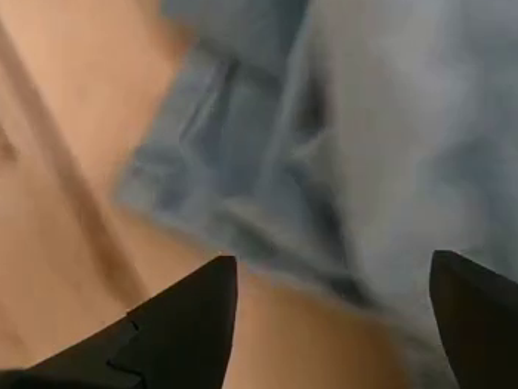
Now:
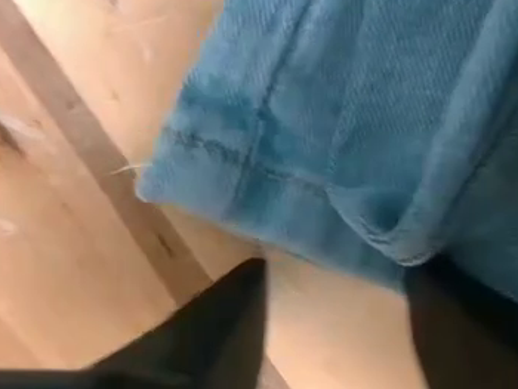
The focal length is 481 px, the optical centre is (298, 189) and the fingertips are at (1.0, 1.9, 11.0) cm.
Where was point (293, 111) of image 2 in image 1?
[193, 155]
